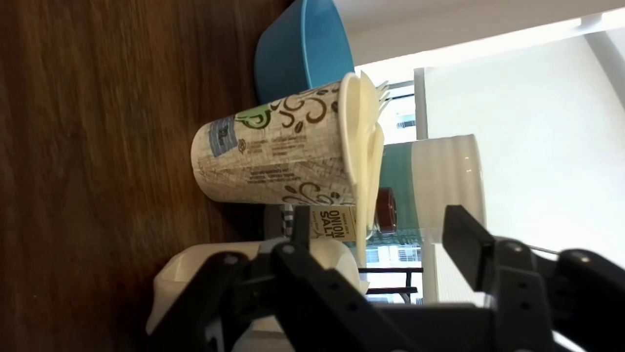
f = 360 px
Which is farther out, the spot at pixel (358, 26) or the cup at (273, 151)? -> The spot at pixel (358, 26).
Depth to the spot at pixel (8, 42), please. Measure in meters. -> 0.152 meters.
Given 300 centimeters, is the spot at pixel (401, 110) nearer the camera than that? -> Yes.
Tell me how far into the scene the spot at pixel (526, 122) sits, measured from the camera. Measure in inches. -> 48.8 inches.
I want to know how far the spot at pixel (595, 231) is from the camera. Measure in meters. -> 1.007 meters.
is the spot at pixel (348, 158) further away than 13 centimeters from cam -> Yes.
